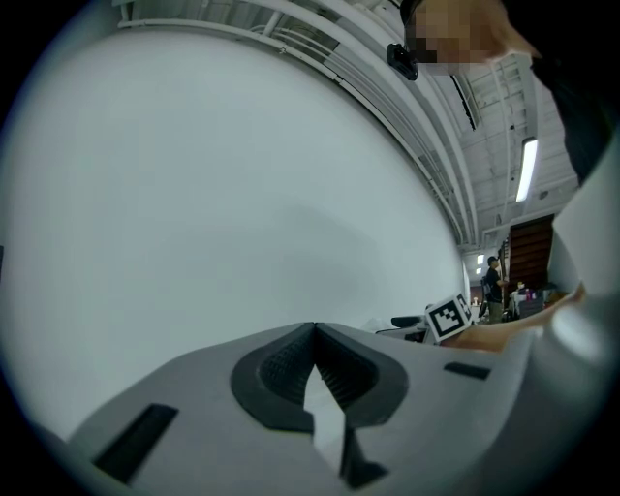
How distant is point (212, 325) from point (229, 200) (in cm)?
23.7

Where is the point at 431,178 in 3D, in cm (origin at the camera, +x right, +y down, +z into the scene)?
(130.6, -74.1, 122.6)

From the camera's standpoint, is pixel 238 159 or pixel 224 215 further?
pixel 238 159

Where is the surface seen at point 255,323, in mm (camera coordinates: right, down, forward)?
(-103, 142, 246)

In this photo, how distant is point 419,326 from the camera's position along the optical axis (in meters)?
0.24

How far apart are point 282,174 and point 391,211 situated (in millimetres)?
556

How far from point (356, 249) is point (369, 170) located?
444mm

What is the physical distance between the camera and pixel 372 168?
65.0 cm

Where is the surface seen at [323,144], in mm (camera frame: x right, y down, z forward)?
(46, -378, 474)

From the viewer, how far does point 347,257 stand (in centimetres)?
40.9

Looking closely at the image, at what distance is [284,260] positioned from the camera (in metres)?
0.30

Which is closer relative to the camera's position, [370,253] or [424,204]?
[370,253]

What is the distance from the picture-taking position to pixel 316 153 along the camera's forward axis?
0.44 metres

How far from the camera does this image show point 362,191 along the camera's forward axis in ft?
1.76

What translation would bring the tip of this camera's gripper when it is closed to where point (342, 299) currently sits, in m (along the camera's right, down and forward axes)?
(0.076, 0.086, 0.258)

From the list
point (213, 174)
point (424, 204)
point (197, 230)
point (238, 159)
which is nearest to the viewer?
point (197, 230)

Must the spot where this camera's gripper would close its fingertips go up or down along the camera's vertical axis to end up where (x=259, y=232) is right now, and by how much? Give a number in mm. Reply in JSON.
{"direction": "up", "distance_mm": 84}

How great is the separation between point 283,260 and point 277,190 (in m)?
0.17

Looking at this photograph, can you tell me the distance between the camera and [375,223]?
1.755ft

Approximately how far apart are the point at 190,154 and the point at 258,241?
0.823 feet

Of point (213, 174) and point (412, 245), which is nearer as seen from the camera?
point (213, 174)

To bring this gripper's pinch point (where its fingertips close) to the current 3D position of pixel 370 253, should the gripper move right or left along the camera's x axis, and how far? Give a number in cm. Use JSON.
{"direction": "right", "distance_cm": 19.5}

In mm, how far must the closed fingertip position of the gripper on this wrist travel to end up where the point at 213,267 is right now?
215

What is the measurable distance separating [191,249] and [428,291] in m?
1.16

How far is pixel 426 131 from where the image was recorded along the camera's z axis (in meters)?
0.82

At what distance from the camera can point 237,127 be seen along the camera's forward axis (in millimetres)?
304

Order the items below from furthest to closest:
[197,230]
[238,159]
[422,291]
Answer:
[422,291] > [238,159] > [197,230]
